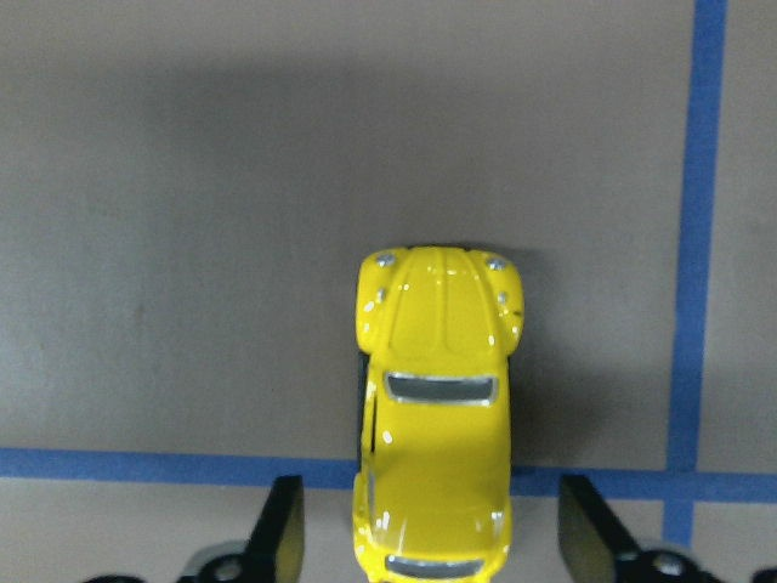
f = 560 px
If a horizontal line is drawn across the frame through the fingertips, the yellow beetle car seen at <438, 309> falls above it.
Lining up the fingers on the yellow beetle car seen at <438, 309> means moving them 0.0 inches to the right and 2.1 inches up.
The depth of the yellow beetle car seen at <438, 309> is 6.3 inches.
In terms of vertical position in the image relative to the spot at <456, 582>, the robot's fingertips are further up.
